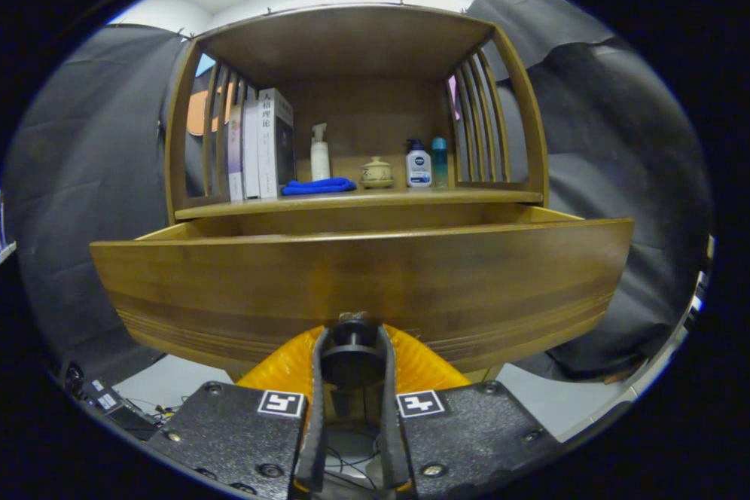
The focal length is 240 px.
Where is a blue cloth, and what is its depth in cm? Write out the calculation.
Pixel: (333, 184)
Edge pixels: (283, 188), (355, 184)
Apparent span = sqrt((355 - 283)**2 + (188 - 184)**2) = 72 px
Actual span ~ 14.5 cm
Depth = focal length * actual span / apparent span = 240 * 14.5 / 72 = 48.3 cm
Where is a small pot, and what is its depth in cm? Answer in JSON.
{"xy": [376, 171], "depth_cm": 52.7}
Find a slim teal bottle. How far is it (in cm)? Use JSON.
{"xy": [440, 156], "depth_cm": 55.0}
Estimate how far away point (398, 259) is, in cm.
13.0
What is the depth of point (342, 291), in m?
0.134
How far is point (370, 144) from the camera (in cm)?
58.7
